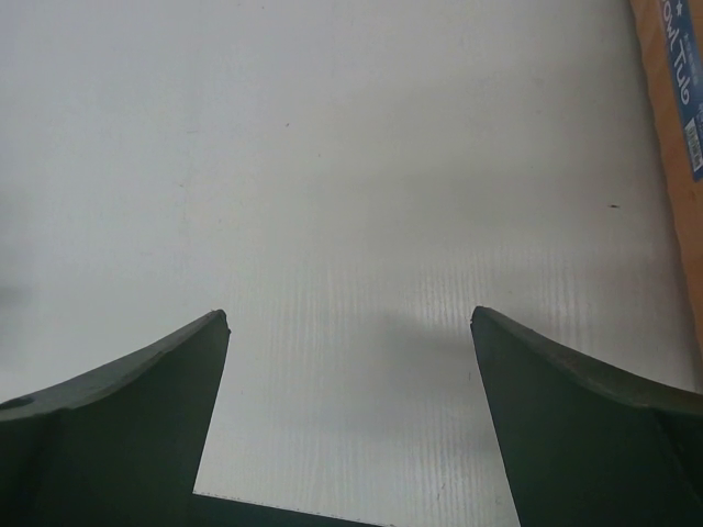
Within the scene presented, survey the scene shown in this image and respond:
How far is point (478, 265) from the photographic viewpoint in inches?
10.36

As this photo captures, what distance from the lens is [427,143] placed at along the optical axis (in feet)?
0.94

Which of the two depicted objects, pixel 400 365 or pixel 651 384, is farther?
pixel 400 365

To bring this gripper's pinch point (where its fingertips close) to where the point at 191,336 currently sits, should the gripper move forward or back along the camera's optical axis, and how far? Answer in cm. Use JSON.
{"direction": "back", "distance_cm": 3.1}

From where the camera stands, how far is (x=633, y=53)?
0.834 ft

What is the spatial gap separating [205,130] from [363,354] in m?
0.22

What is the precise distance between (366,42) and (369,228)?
0.464ft

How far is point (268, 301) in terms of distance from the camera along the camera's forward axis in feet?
0.99

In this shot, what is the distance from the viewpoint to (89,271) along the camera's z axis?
14.20 inches

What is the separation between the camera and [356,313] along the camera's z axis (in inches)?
11.05

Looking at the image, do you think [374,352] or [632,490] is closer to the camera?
[632,490]

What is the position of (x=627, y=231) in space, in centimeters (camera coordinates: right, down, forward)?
(15.6, -1.8, 24.1)

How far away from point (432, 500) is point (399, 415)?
0.169 ft

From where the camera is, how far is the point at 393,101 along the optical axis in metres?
0.30

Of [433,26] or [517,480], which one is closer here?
[517,480]

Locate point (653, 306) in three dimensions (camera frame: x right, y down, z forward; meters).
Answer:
(0.164, 0.025, 0.231)

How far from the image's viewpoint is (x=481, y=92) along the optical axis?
11.03 inches

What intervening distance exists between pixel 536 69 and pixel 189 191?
26.5 centimetres

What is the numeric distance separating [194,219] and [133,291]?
0.08 metres

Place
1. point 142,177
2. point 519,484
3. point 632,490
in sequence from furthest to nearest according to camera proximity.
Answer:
point 142,177
point 519,484
point 632,490

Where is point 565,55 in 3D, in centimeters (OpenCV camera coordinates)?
(13.3, -13.0, 26.7)

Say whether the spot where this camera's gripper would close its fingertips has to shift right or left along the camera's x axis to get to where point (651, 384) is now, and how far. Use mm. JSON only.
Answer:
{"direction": "right", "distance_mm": 57}

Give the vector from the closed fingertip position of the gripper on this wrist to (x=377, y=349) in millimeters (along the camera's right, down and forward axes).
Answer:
(16, 38, 124)

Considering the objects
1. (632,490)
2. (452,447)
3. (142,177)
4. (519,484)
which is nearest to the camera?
(632,490)

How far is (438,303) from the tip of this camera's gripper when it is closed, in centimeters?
12.9

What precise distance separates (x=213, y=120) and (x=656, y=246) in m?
0.32

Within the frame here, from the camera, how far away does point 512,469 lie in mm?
114
